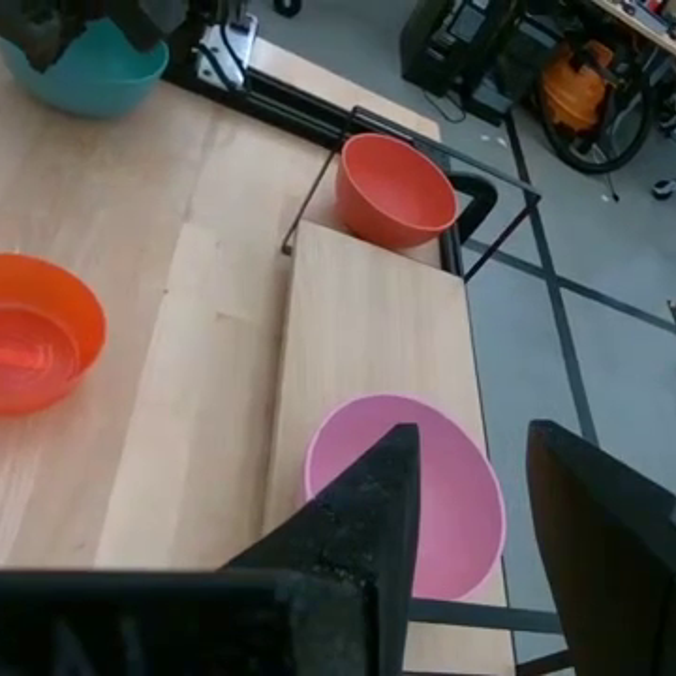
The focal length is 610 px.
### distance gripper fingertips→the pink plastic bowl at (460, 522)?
That's about 35 cm.

